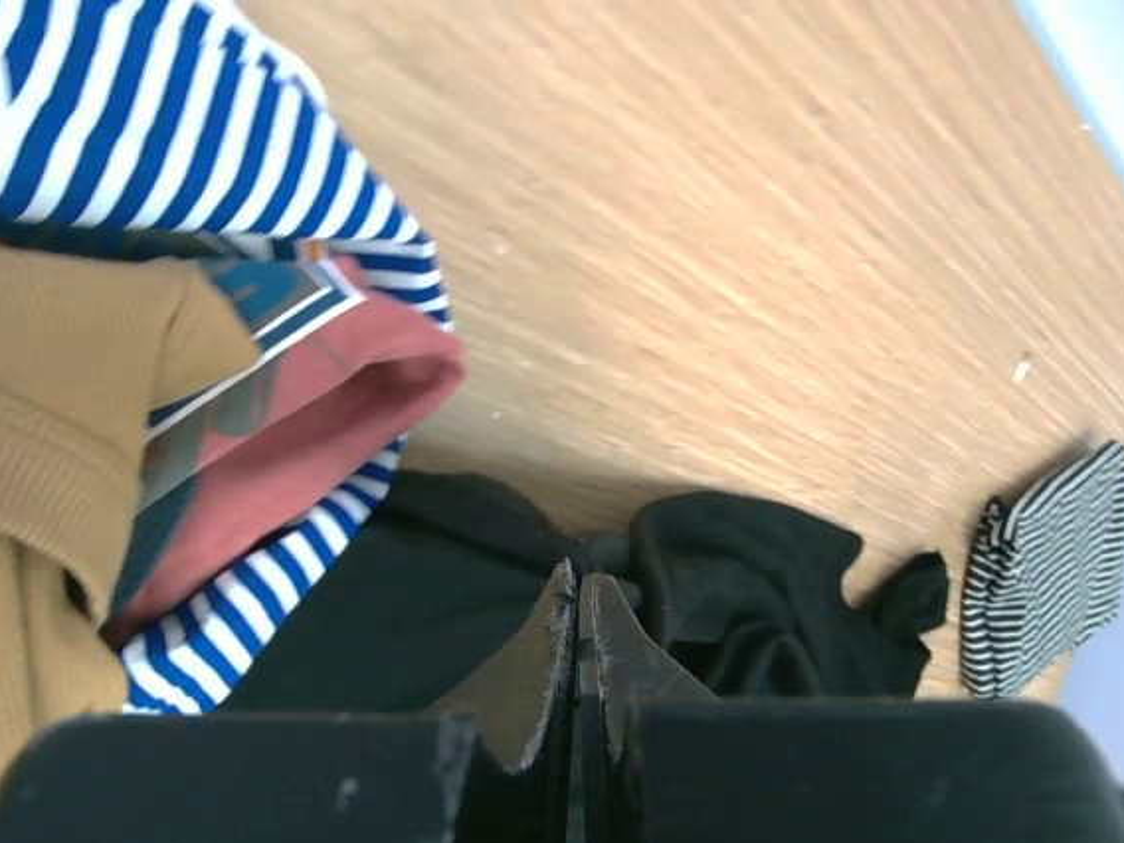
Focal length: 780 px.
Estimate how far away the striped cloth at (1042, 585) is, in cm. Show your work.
True span ~ 18.9 cm
Opposite edges: (1028, 684), (1060, 471)
Span in the image = sqrt((1060 - 1028)**2 + (684 - 471)**2) = 215 px
Depth = focal length * true span / span in the image = 780 * 18.9 / 215 = 68.6 cm
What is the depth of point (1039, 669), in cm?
68.6
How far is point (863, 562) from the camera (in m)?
0.542
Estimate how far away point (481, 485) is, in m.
0.346
